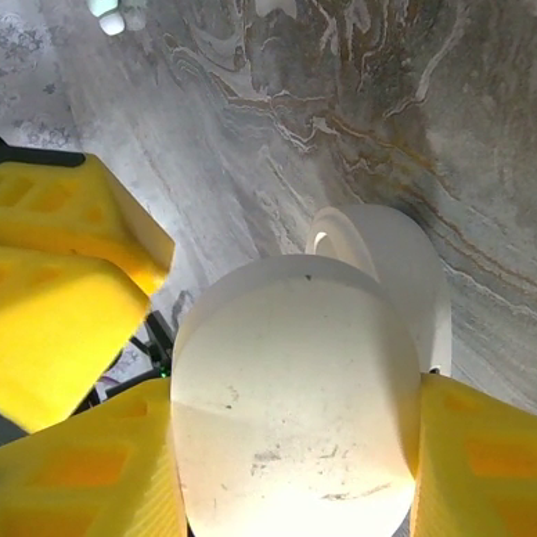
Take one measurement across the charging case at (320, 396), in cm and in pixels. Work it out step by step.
True span ≈ 3.8 cm
Edges: (170, 396), (420, 396)
Apparent span = 420 - 170 = 250 px
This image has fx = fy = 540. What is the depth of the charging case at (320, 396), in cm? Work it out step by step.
Distance from the camera = focal length * true span / apparent span = 540 * 3.8 / 250 = 8.2 cm
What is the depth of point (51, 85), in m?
0.648
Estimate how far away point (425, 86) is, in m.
0.097
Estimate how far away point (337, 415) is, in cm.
8.0
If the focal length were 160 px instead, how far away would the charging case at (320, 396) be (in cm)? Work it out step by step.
Distance from the camera = focal length * true span / apparent span = 160 * 3.8 / 250 = 2.4 cm
